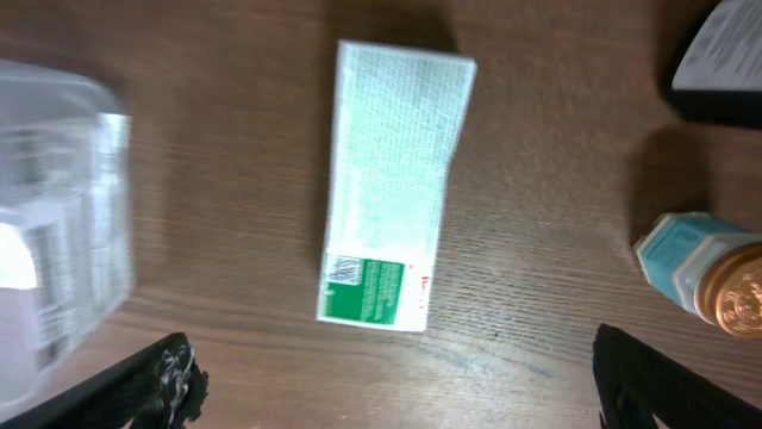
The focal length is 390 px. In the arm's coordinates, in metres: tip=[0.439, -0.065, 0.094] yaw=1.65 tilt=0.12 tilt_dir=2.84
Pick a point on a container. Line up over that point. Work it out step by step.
Container: pixel (699, 254)
Where the gripper would land: (370, 242)
Gap right in the picture: about 0.141 m
Gap up in the picture: about -0.006 m
Picture right, in the arm's axes = (cos(yaw), sin(yaw)) = (cos(1.65), sin(1.65)) = (-0.079, 0.997)
Picture up, in the arm's axes = (-sin(yaw), cos(yaw)) = (-0.997, -0.079)
Move = gap right * picture right + gap up * picture up = 0.141 * (-0.079, 0.997) + (-0.006) * (-0.997, -0.079) = (-0.005, 0.141) m
Goal = tip + move = (0.439, -0.065) + (-0.005, 0.141) = (0.434, 0.076) m
Length of the move = sqrt((-0.005)^2 + 0.141^2) = 0.141 m
Already lined up (within 0.02 m)? 0.141 >= 0.02, so no
